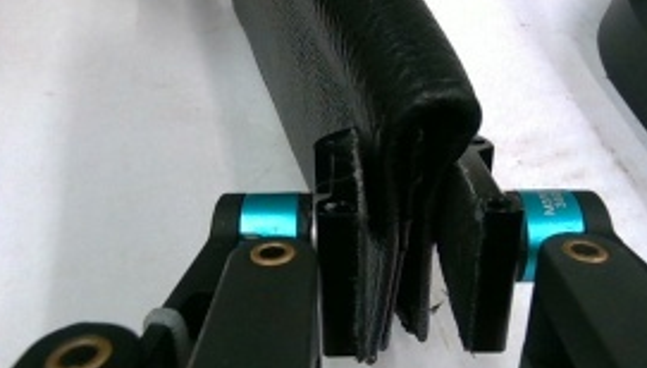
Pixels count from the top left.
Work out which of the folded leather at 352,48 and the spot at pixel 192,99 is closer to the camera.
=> The closer one is the folded leather at 352,48.
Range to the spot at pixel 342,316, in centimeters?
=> Close to 8.8 cm.
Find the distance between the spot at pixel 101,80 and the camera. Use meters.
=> Somewhere near 0.218 m.
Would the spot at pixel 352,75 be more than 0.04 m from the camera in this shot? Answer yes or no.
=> Yes.
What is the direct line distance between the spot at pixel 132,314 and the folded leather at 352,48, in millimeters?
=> That's roughly 106 mm.
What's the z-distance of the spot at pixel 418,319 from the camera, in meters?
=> The camera is 0.117 m from the spot at pixel 418,319.
